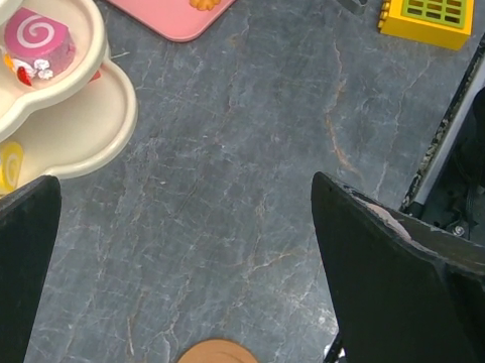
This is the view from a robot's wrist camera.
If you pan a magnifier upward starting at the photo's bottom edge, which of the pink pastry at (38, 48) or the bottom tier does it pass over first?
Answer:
the bottom tier
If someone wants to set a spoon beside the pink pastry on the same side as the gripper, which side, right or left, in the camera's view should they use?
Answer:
right
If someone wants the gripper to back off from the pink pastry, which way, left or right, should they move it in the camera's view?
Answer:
right
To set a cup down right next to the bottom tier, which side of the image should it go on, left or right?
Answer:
left
